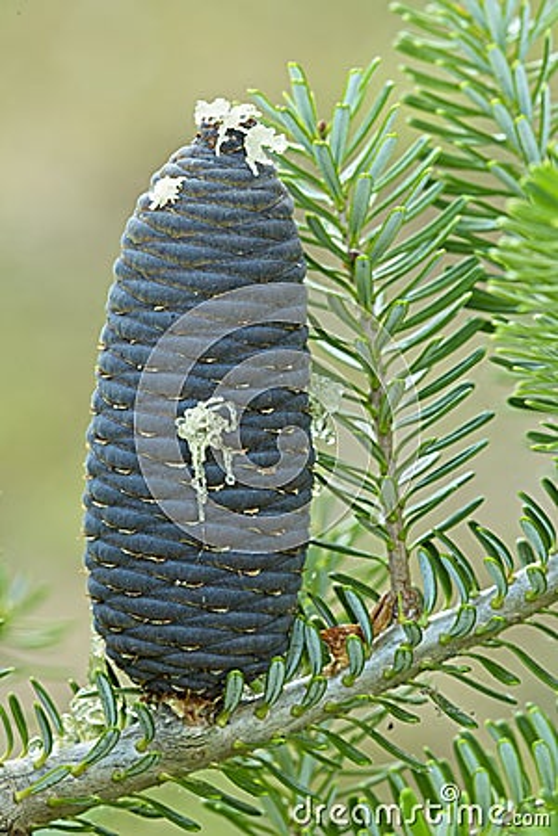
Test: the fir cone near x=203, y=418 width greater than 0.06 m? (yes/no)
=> No
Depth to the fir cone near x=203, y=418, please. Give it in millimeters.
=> The depth is 232 mm.
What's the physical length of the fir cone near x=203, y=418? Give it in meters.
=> That's around 0.075 m.
